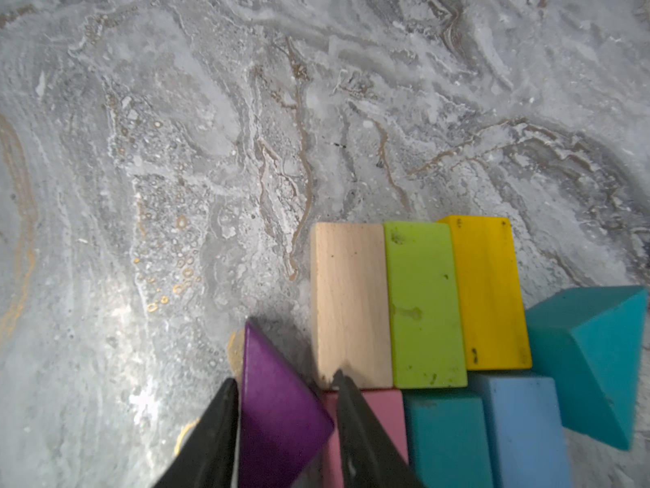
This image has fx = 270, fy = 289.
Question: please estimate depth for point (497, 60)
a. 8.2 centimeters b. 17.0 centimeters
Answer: b.

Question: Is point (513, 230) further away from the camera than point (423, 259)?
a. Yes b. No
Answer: a.

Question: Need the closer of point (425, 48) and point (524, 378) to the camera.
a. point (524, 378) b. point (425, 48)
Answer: a.

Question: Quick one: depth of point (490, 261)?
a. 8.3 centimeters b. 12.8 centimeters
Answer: b.

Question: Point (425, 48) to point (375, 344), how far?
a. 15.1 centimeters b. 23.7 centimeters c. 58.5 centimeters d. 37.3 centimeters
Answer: a.

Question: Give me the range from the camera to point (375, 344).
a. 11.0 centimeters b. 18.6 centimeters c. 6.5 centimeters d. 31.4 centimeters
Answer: a.

